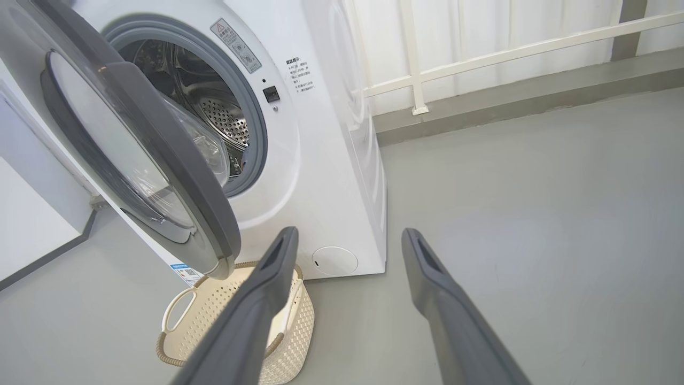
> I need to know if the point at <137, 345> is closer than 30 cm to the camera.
no
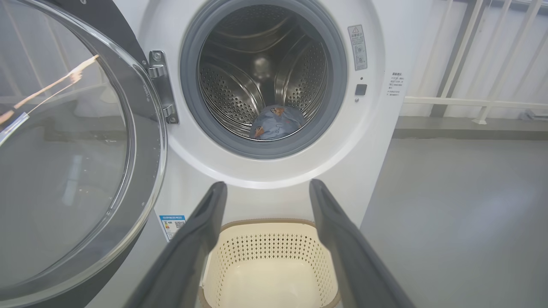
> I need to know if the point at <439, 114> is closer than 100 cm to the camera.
no
